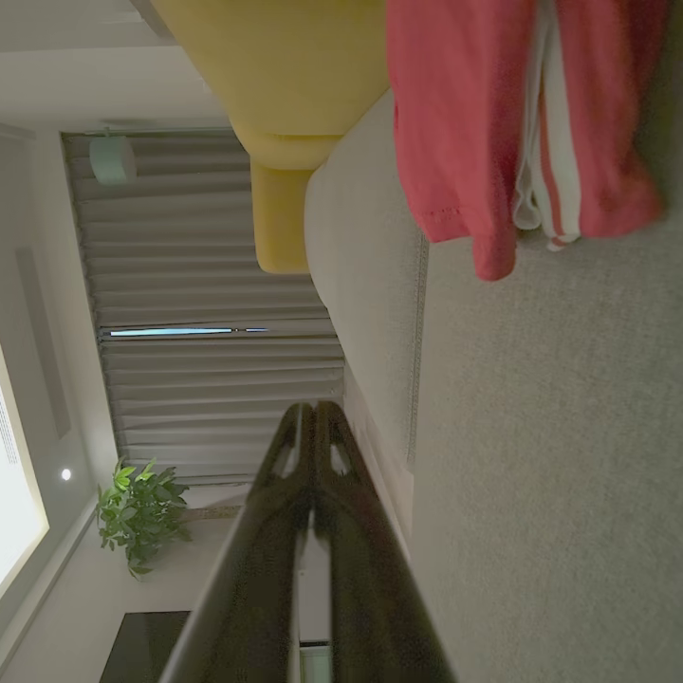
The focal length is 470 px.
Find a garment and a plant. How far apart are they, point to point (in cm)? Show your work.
Garment: at (466, 74), depth ≈ 17.5 cm
Plant: at (141, 506), depth ≈ 333.5 cm
Gap in the image plane ≈ 162.4 cm
Depth gap = 333.5 - 17.5 = 316.0 cm
Distance = √(gap in the image plane² + depth gap²) = √(162.4² + 316.0²) = 355.3 cm
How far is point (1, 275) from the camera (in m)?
3.00
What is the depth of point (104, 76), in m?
1.85
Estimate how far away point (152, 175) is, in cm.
336.9
